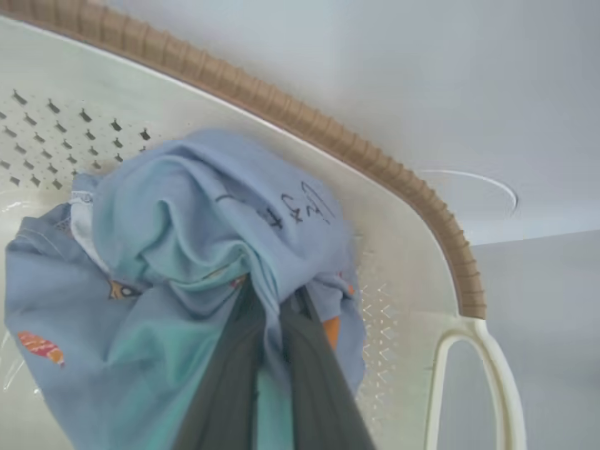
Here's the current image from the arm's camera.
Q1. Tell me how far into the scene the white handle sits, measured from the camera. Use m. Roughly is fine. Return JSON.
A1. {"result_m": 0.13}

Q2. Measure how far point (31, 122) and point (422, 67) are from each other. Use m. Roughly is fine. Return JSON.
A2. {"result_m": 0.16}

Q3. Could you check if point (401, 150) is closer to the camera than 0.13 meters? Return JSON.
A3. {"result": false}

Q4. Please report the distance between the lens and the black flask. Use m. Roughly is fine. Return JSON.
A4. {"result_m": null}

